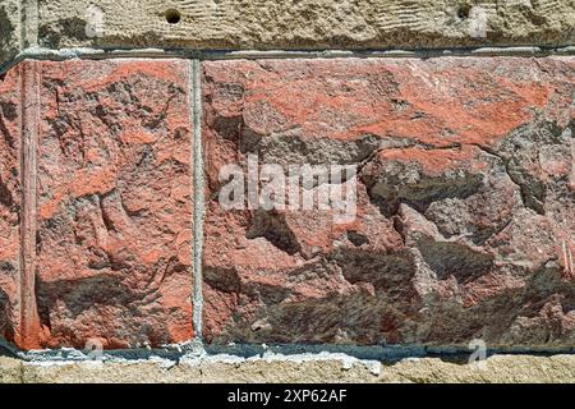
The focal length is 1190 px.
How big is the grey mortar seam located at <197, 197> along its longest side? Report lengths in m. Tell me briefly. Roughly 0.3 m at its longest.
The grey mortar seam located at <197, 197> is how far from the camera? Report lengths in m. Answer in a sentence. Its depth is about 1.3 m.
